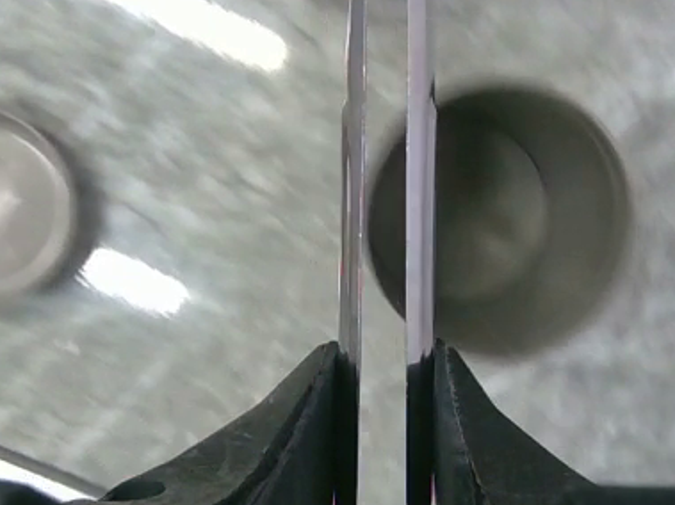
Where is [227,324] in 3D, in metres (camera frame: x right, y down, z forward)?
(-0.064, 0.043, 0.421)

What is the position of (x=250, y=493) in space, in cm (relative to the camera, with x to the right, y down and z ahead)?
(-0.9, 2.6, 7.6)

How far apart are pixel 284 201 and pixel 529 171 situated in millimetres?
143

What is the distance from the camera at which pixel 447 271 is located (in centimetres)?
40.7

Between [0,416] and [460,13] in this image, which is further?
[0,416]

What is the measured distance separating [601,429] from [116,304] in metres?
0.299

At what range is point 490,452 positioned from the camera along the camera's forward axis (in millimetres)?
86

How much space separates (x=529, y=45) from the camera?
394 mm

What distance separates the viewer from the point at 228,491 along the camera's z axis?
0.241ft

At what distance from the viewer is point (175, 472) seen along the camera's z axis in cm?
8.0

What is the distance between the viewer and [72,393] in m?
0.431

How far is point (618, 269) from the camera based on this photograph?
39.7cm

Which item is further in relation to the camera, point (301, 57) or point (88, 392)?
point (88, 392)

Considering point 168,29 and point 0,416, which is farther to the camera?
point 0,416

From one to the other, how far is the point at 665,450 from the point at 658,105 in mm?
210

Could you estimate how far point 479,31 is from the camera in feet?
1.298

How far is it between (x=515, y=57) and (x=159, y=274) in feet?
0.791

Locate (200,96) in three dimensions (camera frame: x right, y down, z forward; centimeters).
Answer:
(-7.7, -8.8, 41.0)

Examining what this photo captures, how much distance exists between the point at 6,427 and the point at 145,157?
0.183 meters

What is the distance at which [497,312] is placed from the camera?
406 mm

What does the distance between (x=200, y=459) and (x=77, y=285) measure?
36.5 cm
